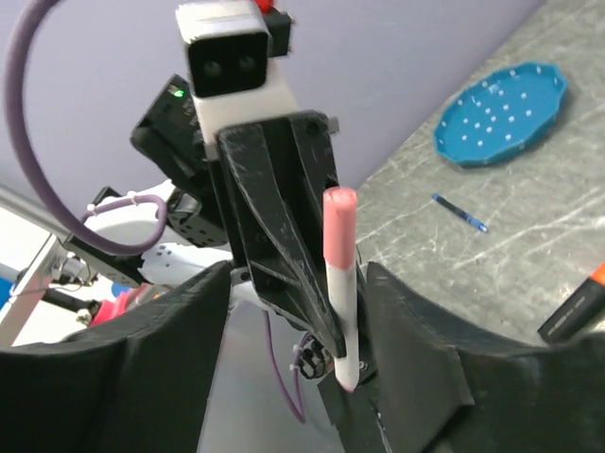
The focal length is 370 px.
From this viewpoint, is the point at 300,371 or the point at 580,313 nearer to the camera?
the point at 580,313

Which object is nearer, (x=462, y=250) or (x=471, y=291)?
(x=471, y=291)

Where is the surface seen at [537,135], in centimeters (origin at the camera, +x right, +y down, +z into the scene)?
(30.6, -12.0, 49.6)

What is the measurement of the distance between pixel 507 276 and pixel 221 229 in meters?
0.327

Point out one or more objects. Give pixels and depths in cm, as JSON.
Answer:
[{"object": "orange-tipped marker", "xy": [577, 308], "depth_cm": 34.6}, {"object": "thin blue pen", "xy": [459, 212], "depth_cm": 52.3}]

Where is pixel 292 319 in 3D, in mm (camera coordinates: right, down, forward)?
(-9, 51, 199)

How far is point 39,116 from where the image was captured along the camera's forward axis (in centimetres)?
59.3

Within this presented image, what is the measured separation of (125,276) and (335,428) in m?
0.341

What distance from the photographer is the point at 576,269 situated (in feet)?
1.245

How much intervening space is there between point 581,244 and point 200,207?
388 millimetres

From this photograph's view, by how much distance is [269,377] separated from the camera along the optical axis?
24.17 inches

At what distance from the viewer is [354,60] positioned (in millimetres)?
666

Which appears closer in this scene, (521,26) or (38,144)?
(38,144)

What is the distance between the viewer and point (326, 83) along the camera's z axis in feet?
2.208

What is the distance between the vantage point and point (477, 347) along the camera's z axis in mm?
64

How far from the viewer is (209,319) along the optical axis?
0.382ft

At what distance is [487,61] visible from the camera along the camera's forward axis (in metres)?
0.684

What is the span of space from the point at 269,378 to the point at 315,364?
106mm
